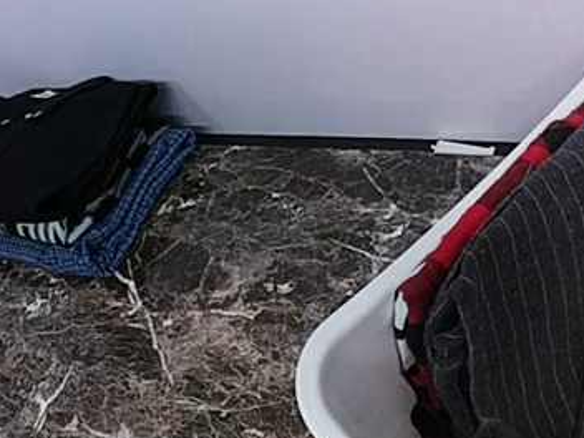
I want to know how far the basket near <354, 387> is from the spot at pixel <52, 269>. [meters] Number only.
0.390
Using depth, how far is the spot at pixel <307, 188> from the spot at pixel <372, 98> in meters? Number only.
0.113
Estimate the camera's range to the basket near <354, 387>. [meters] Number only.
0.276
